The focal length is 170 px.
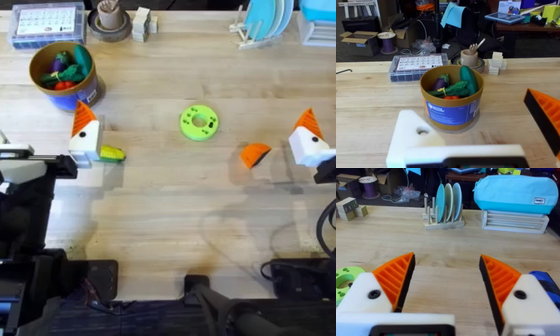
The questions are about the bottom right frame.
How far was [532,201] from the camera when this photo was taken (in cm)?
50.2

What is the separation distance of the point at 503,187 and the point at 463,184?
103.0 centimetres

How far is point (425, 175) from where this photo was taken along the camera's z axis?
1797 mm

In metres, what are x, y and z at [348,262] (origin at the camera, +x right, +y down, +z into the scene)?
(-0.247, 0.025, 0.418)

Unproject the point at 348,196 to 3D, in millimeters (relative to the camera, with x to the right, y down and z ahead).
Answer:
(-1720, -960, 2906)

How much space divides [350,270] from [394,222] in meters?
0.252

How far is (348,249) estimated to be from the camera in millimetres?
456

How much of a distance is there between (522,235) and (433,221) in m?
0.285

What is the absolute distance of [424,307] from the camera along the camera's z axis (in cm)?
32.8

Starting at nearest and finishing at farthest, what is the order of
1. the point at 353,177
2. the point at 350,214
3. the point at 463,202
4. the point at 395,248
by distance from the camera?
the point at 395,248, the point at 350,214, the point at 463,202, the point at 353,177

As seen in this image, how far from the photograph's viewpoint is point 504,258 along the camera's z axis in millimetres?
444

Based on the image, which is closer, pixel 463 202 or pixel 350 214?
pixel 350 214

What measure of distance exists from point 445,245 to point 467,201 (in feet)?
3.902

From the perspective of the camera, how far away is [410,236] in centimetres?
51.0

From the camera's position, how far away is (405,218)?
0.597m

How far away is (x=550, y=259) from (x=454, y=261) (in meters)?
0.248

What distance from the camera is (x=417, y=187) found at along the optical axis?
3013 millimetres

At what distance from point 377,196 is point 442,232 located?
3023mm

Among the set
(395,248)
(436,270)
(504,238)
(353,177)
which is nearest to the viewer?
(436,270)

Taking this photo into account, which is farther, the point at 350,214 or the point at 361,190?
the point at 361,190

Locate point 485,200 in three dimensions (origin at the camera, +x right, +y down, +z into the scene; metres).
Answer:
(0.113, -0.156, 0.522)

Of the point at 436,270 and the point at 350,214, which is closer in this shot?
the point at 436,270

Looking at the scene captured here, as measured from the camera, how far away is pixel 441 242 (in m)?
0.488
